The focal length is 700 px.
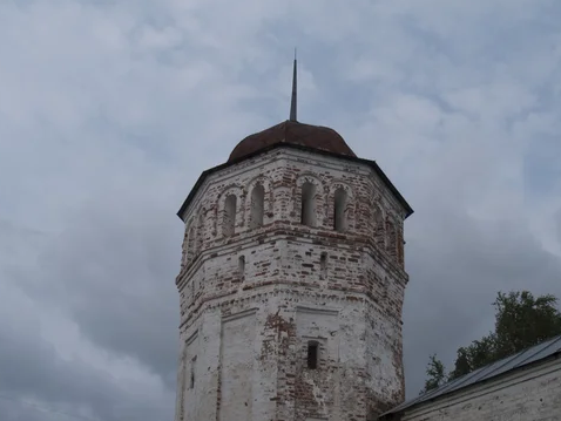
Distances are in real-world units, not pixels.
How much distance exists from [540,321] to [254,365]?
44.9ft

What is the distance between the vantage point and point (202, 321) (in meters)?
14.7

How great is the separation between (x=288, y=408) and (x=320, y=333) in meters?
1.70

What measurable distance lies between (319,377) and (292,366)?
0.58 m

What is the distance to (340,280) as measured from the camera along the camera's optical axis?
568 inches

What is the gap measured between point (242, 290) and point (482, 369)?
16.3 feet

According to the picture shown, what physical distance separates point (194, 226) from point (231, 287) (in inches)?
113

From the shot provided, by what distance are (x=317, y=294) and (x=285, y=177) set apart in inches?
106

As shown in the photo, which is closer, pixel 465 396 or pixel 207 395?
pixel 465 396

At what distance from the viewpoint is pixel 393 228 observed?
1676 cm

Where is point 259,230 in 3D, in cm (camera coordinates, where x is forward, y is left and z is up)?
(1475, 43, -42)

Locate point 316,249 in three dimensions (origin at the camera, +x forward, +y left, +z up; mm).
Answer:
(14583, -747, -809)

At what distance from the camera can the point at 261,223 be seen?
15355 mm

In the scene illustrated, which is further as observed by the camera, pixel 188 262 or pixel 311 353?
pixel 188 262

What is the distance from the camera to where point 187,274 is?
16420 mm

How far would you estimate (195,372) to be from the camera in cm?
1465

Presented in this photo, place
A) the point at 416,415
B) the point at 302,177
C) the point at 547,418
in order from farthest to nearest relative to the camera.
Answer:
1. the point at 302,177
2. the point at 416,415
3. the point at 547,418

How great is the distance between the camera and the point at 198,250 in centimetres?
1581

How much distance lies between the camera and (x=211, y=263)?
600 inches

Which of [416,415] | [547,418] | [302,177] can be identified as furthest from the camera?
[302,177]

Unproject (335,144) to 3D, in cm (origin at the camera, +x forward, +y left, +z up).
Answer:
(1629, -127, 153)

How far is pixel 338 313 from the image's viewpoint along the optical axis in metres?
14.1
